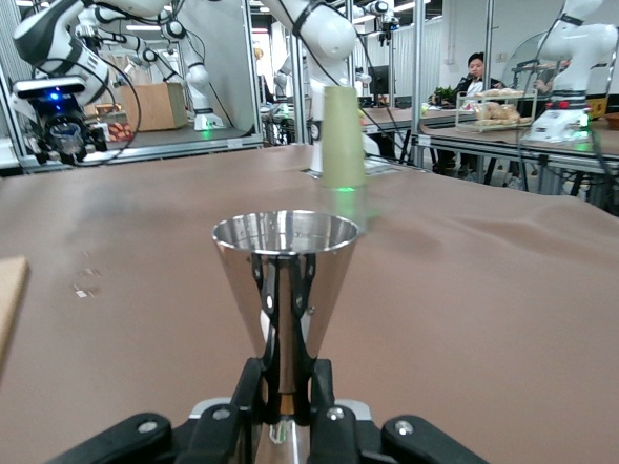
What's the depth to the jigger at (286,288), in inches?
4.6
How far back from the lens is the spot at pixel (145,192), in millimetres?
1077
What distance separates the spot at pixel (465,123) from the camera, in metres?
2.081
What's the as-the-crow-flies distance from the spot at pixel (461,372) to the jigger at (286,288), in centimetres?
28.1
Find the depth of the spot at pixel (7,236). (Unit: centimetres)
78.4
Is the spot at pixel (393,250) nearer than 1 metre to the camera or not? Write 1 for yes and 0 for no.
1
